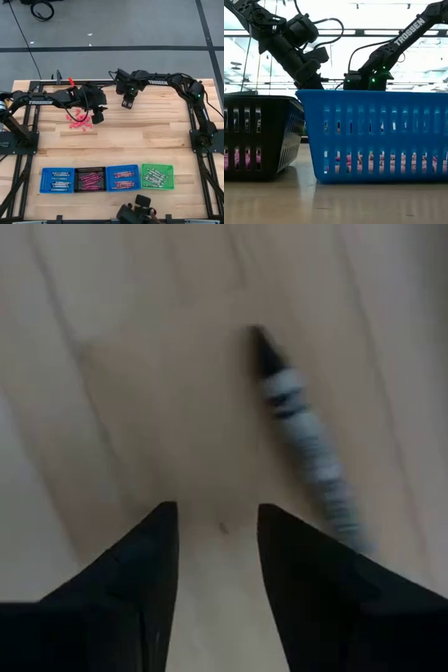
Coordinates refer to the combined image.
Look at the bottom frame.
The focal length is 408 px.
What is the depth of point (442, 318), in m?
0.110
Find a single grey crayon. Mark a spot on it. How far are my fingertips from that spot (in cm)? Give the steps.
Where the fingertips would meet: pixel (224, 520), depth ≈ 10.9 cm
Single grey crayon: pixel (306, 447), depth ≈ 11.1 cm
Ahead = object depth - fingertip depth = 11.1 - 10.9 = 0.2 cm
Right of the fingertips ≈ 2.3 cm
Down from the fingertips ≈ -2.0 cm
Distance = sqrt(ahead^2 + right^2 + down^2) = sqrt(0.2^2 + 2.3^2 + (-2.0)^2) = 3.1 cm
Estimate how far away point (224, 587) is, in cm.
11.7
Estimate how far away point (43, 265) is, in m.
0.098
